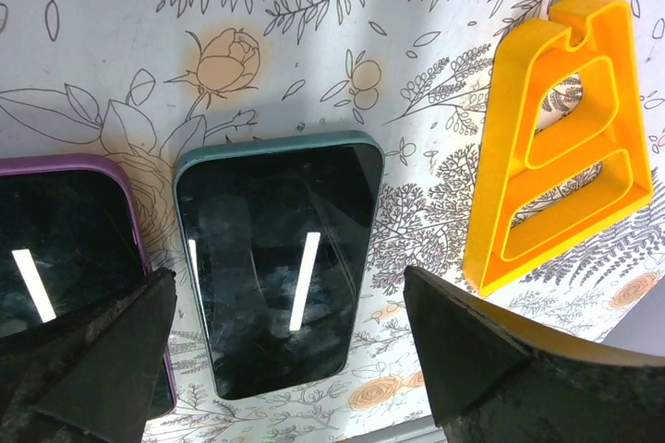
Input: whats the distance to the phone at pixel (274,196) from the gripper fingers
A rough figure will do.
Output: The gap between the jaw tips and the phone at pixel (274,196) is about 33 mm.
